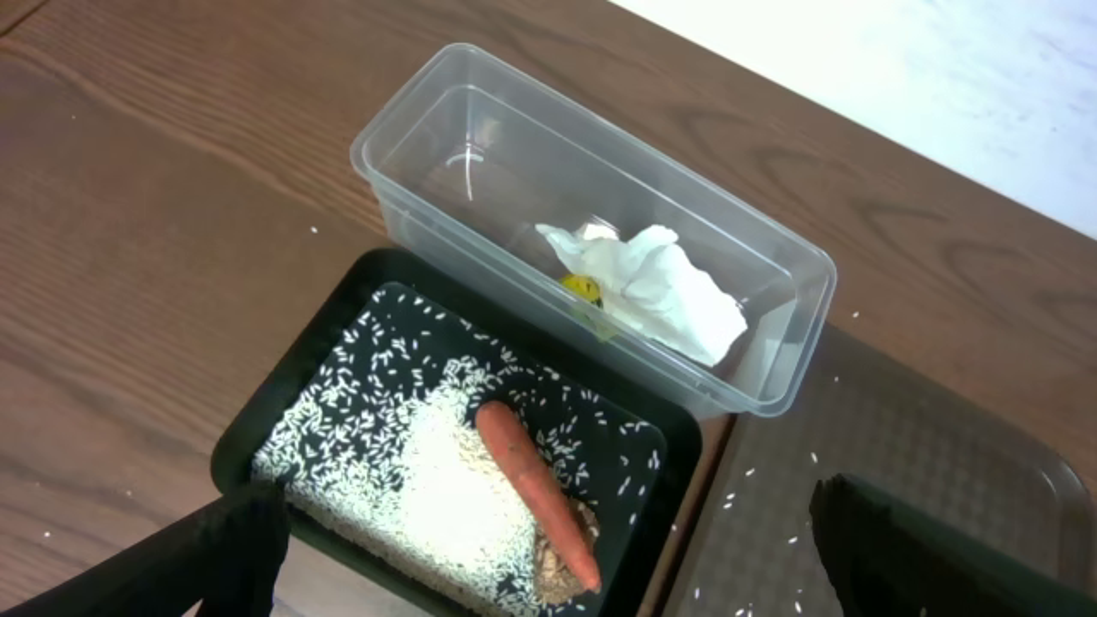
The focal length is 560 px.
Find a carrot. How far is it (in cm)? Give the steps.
Pixel: (508, 443)
Edge pixels: (482, 405), (601, 581)
Apparent size = √((601 − 482)² + (581 − 405)²) = 212 px
Real size ≈ 13.3 cm
Distance = focal length × real size / apparent size = 560 × 13.3 / 212 = 35.1 cm
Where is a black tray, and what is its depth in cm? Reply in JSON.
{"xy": [629, 542], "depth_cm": 38.3}
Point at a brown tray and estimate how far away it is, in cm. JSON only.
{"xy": [885, 427], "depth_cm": 45.0}
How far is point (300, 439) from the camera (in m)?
0.37
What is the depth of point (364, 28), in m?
0.51
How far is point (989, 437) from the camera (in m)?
0.46
